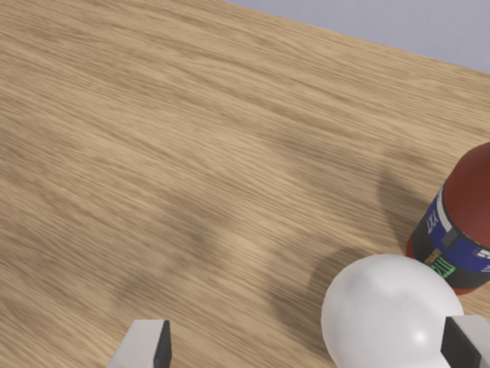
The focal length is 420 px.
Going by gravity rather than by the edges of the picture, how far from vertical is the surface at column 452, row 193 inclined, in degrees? 2
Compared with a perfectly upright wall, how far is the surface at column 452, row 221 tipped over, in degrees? 1
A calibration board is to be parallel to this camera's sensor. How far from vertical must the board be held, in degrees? 61
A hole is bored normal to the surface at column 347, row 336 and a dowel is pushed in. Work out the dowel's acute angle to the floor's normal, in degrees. 50
